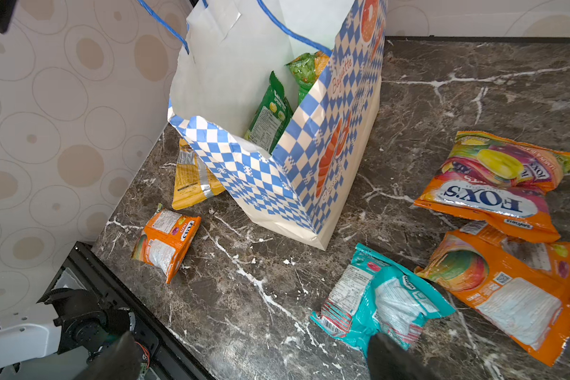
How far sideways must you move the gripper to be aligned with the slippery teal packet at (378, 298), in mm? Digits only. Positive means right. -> 167
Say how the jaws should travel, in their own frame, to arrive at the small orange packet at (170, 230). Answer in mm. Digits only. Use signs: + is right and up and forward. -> -177, -169, 368
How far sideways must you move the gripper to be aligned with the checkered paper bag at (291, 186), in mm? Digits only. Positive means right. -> 32
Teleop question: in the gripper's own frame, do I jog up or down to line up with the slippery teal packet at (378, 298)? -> down
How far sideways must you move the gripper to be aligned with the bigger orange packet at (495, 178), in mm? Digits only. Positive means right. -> 320
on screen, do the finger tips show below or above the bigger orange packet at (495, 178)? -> below
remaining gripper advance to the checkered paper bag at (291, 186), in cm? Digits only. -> 13.7
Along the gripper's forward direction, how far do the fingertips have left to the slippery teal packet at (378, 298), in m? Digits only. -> 0.177
